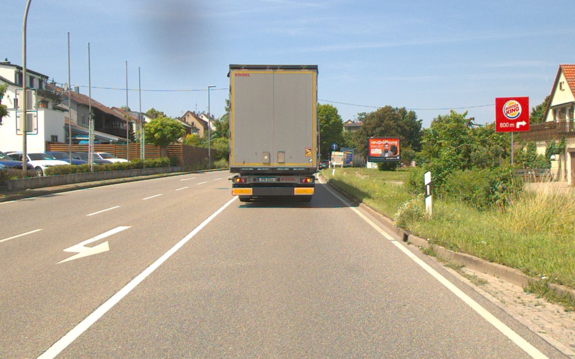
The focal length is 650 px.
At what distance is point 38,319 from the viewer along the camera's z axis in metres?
6.15

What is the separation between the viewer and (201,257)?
9897 millimetres

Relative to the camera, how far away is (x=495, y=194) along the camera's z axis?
1722cm

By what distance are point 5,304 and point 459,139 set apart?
951 inches

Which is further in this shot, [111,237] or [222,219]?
[222,219]

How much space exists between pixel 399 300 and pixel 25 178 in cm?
2310

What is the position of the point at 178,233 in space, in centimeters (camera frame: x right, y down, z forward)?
(-212, 100, 1276)

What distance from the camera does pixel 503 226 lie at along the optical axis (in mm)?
11113

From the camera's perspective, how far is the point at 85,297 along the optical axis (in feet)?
23.2

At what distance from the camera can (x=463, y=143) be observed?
2806cm

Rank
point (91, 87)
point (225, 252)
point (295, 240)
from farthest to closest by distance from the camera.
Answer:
1. point (91, 87)
2. point (295, 240)
3. point (225, 252)

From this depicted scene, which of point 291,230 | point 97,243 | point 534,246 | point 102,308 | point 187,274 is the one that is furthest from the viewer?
point 291,230

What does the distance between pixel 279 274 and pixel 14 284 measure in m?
3.20

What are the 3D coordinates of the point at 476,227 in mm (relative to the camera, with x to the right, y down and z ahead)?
(3275, 788, 11256)

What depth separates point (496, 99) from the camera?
775 inches

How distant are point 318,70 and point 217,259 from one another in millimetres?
9739

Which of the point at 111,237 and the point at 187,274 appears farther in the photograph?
the point at 111,237

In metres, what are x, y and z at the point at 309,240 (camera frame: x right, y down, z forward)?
(0.40, 1.07, 12.00)

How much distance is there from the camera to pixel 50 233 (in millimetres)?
12661

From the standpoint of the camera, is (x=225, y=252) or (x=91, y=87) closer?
(x=225, y=252)

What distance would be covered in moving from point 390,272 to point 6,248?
20.5ft

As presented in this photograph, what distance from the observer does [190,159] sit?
2291 inches

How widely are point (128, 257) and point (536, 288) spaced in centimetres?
577
